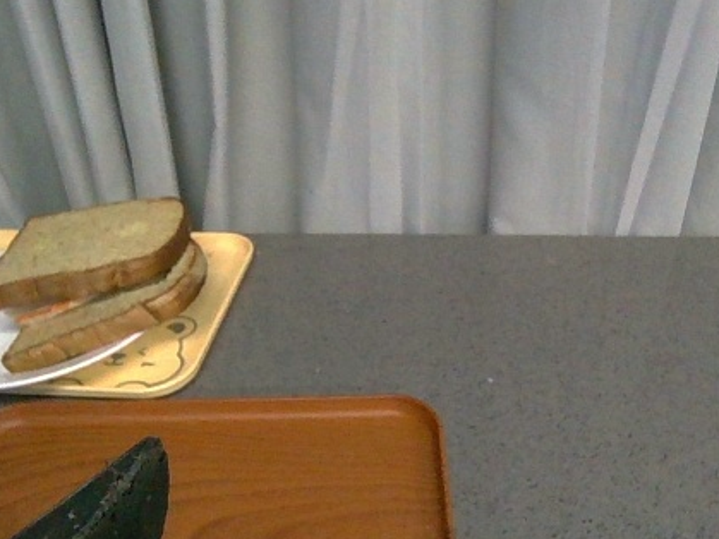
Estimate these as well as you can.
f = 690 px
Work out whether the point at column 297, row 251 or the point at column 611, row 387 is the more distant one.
The point at column 297, row 251.
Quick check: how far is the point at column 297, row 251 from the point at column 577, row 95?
Roughly 11.2 inches.
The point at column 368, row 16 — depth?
Roughly 22.0 inches.
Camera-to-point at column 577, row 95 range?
Roughly 22.1 inches.
